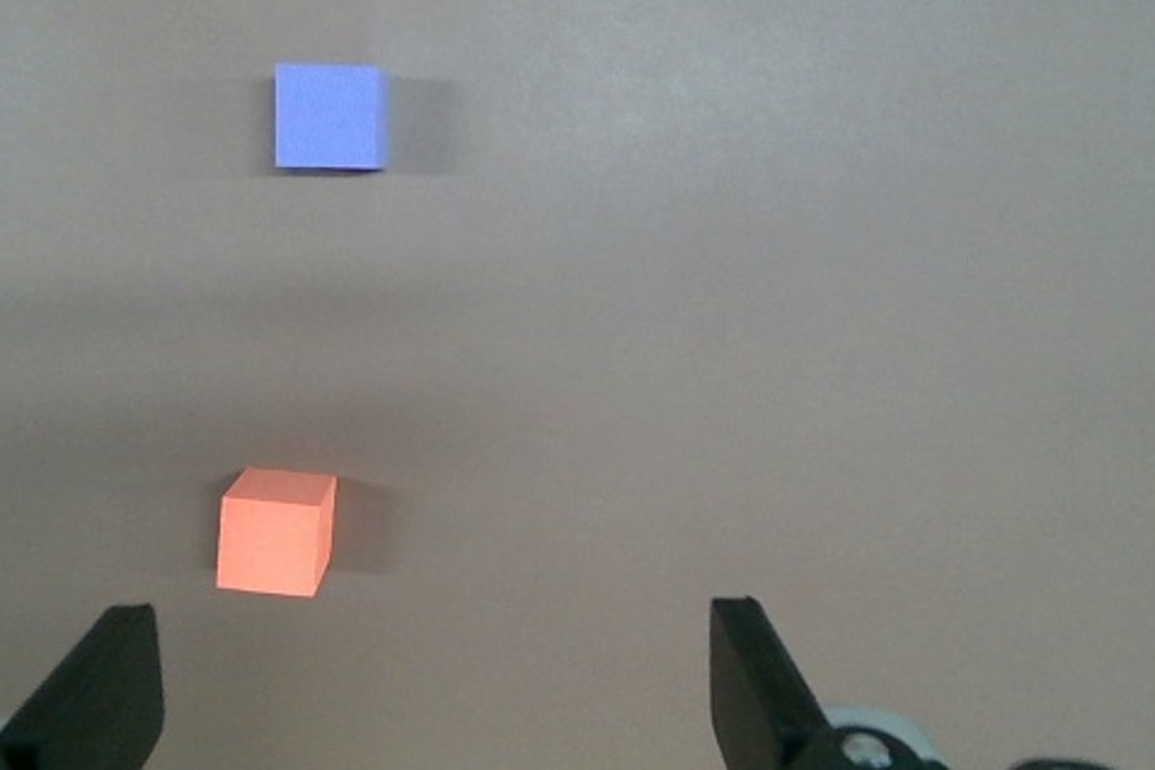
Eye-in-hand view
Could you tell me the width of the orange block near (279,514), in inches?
2.6 in.
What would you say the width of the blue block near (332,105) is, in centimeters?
6.3 cm.
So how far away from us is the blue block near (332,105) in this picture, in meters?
0.541 m.
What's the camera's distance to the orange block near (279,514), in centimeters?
57.6 cm.
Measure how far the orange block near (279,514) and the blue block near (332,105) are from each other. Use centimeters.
25.1 cm.
